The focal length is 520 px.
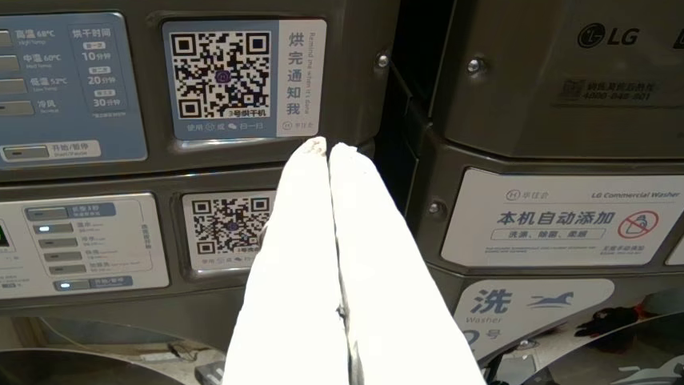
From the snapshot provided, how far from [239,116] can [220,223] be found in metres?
0.102

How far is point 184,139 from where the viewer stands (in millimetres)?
354

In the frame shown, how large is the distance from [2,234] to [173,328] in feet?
0.576

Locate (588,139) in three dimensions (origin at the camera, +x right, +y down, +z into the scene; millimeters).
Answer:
(180, -39, 412)

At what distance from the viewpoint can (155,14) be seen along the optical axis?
0.959ft

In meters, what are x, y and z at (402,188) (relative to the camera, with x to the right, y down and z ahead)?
(0.055, -0.004, 0.499)

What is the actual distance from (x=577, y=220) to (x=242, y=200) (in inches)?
11.08

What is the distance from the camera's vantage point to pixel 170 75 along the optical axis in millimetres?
324

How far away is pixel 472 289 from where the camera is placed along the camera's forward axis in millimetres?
514

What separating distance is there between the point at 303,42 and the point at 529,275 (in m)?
0.317

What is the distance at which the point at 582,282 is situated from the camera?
1.721ft

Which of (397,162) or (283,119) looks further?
(397,162)

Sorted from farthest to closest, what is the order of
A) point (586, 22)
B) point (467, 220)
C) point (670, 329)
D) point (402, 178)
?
point (670, 329) > point (402, 178) > point (467, 220) > point (586, 22)

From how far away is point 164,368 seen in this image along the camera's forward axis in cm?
52.9

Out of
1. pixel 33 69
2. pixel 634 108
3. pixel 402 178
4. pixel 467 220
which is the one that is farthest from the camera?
pixel 402 178

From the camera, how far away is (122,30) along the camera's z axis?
11.47 inches

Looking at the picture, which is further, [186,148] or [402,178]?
[402,178]

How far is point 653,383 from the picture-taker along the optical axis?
71.9 cm

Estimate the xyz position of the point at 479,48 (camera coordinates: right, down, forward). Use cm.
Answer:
(9.3, -9.9, 37.4)

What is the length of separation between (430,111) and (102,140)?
9.84 inches

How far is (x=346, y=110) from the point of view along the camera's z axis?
374 millimetres

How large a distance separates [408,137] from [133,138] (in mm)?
232

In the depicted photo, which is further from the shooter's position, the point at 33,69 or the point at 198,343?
the point at 198,343
